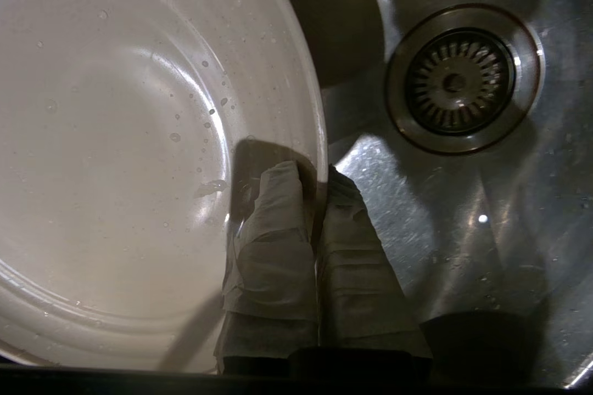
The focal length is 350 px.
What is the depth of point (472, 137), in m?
0.284
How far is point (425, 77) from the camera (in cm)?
27.6
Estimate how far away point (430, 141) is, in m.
0.292
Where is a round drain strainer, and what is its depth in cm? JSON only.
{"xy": [466, 65], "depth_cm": 26.5}
